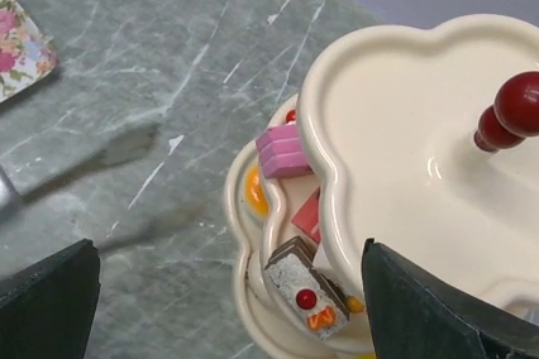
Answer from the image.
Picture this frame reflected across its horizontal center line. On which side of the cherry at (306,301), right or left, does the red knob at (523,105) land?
right

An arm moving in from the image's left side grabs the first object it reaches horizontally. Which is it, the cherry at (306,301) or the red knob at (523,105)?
the cherry

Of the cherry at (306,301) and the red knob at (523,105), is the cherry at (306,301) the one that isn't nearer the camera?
yes

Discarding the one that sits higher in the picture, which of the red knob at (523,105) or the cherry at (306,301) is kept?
the cherry

